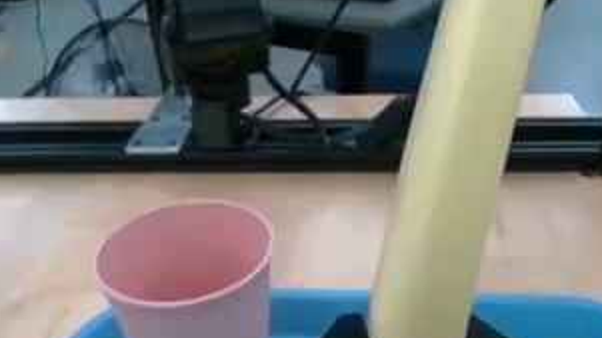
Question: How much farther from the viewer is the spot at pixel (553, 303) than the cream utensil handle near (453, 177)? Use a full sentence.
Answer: The distance from the camera to the spot at pixel (553, 303) minus the distance to the cream utensil handle near (453, 177) comes out to 11.2 inches.

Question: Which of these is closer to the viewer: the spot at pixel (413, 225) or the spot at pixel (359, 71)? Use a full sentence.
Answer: Checking the spot at pixel (413, 225) against the spot at pixel (359, 71), the one with less depth is the spot at pixel (413, 225).

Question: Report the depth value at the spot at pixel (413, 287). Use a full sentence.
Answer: The depth of the spot at pixel (413, 287) is 3.3 inches.

